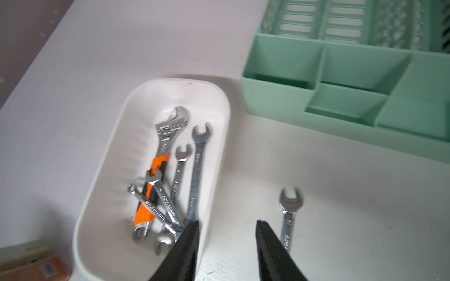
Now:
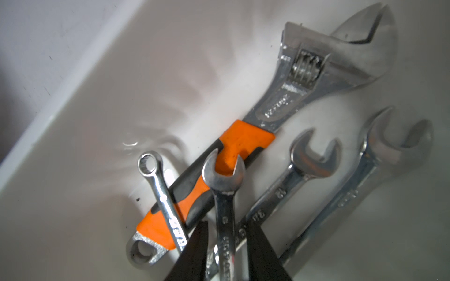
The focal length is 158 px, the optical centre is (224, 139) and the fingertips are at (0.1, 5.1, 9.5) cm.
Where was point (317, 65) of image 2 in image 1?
[168, 129]
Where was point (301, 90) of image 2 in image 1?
[168, 138]
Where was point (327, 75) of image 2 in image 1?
[172, 130]
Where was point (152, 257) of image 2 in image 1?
[144, 233]
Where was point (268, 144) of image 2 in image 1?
[167, 159]
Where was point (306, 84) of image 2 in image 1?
[168, 136]
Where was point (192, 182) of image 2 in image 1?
[147, 186]
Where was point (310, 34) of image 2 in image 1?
[162, 123]
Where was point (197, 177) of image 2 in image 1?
[148, 183]
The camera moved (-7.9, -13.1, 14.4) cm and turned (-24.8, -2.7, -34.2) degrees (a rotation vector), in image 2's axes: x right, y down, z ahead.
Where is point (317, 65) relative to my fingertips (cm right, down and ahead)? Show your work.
Same point in image 1: (168, 129)
Lens distortion: small
Corrected for the turn = (168, 129) rotated by (24.8, 2.7, 34.2) degrees = (207, 24)
Parallax in x = 207 − 317 = -110 px
Pixels from centre = 207 − 224 = -17 px
Depth = (focal length × move right − pixels from centre × move ahead) ÷ parallax = (158 × (-7.9) − (-17) × 14.4) ÷ (-110) = (-1248.2 − (-244.8)) ÷ (-110) = -1003.4 ÷ (-110) = 9.1 cm
Right of the camera ≈ 5.3 cm
Down from the camera ≈ -4.0 cm
From the fingertips = (right, down, depth) − fingertips = (5.3, -4.0, 9.1) − (0.1, 5.1, 9.5) = (5.2, -9.1, -0.4) cm
Between the fingers? no
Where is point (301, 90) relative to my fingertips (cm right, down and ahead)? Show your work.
Same point in image 1: (168, 138)
Lens distortion: small
Corrected for the turn = (168, 138) rotated by (24.8, 2.7, 34.2) degrees = (202, 34)
Parallax in x = 202 − 301 = -99 px
Pixels from centre = 202 − 224 = -22 px
Depth = (focal length × move right − pixels from centre × move ahead) ÷ parallax = (158 × (-7.9) − (-22) × 14.4) ÷ (-99) = (-1248.2 − (-316.8)) ÷ (-99) = -931.4 ÷ (-99) = 9.4 cm
Right of the camera ≈ 4.6 cm
Down from the camera ≈ -2.7 cm
From the fingertips = (right, down, depth) − fingertips = (4.6, -2.7, 9.4) − (0.1, 5.1, 9.5) = (4.5, -7.8, -0.1) cm
Between the fingers? no
